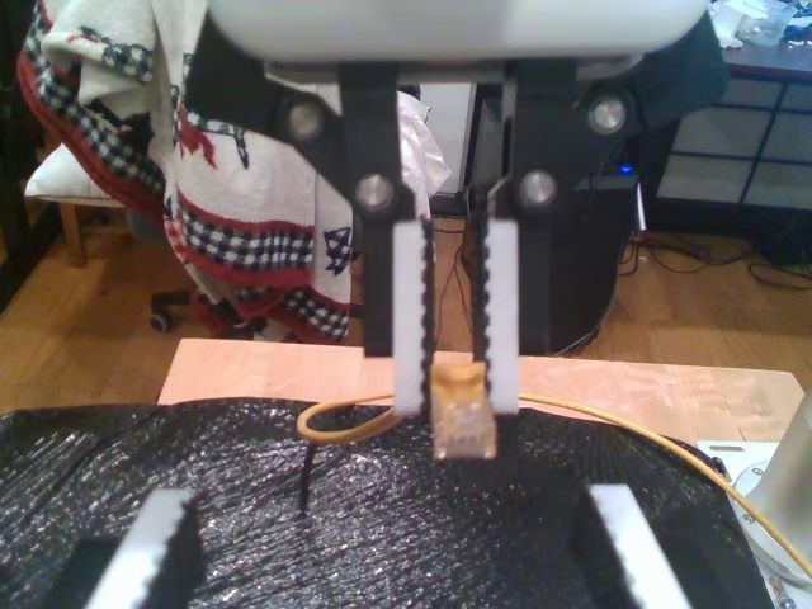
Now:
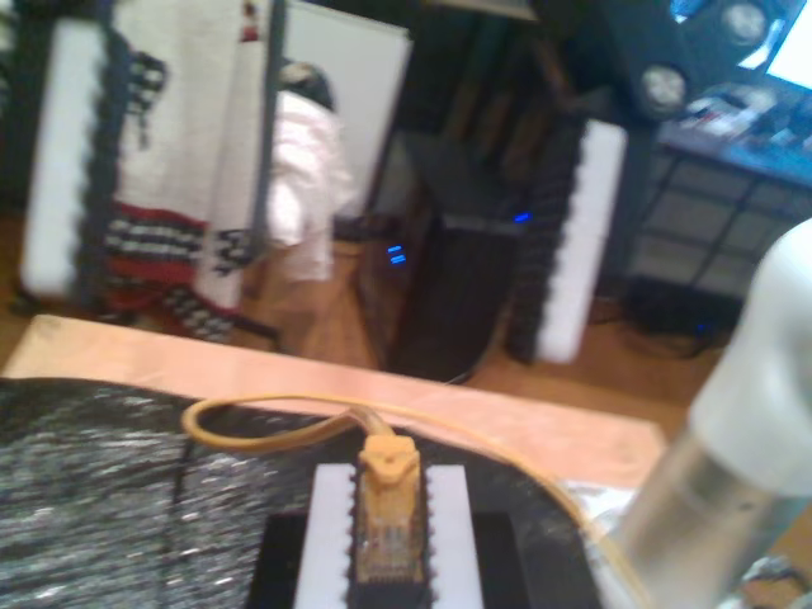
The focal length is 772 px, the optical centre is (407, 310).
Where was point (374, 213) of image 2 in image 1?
[472, 186]
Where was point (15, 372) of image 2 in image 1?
[170, 397]
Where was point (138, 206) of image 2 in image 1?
[250, 221]
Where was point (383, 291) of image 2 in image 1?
hidden
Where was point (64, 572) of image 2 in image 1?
[241, 575]
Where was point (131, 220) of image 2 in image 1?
[245, 235]
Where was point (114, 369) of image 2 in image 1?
[253, 382]
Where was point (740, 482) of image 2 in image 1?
out of view
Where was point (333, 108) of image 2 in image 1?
[414, 93]
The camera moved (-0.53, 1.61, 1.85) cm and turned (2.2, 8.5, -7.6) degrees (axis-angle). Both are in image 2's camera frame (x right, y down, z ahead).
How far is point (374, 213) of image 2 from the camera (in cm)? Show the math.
Same point in image 1: (472, 186)
Lens distortion: small
Corrected for the turn = (472, 186) rotated by (-2.2, -8.5, 7.6) degrees = (371, 219)
Parallax in y = 219 - 213 = 6 px, too small to triangulate
Estimated depth ≈ 222.6 cm
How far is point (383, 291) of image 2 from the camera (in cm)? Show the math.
Same point in image 1: hidden, so can't triangulate
Estimated depth ≈ 204.8 cm
